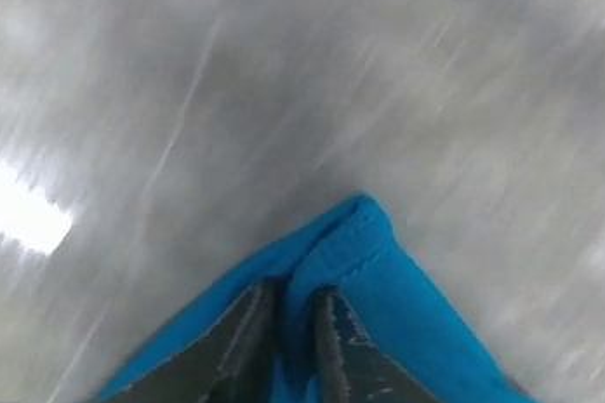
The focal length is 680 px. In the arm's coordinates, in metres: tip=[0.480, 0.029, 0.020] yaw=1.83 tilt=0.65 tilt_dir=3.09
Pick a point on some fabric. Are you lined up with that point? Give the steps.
Fabric: pixel (348, 249)
Going straight down, the gripper lands at: (293, 298)
Offset right in the picture: about 0.012 m
Offset up in the picture: about 0.011 m
Picture right, in the arm's axes = (cos(yaw), sin(yaw)) = (cos(1.83), sin(1.83)) = (-0.256, 0.967)
Picture up, in the arm's axes = (-sin(yaw), cos(yaw)) = (-0.967, -0.256)
Move = offset right * picture right + offset up * picture up = 0.012 * (-0.256, 0.967) + 0.011 * (-0.967, -0.256) = (-0.014, 0.009) m
Target = tip + move = (0.480, 0.029) + (-0.014, 0.009) = (0.466, 0.038) m
Distance to move = sqrt((-0.014)^2 + 0.009^2) = 0.017 m
Lined up (within 0.02 m)? 0.017 < 0.02, so yes
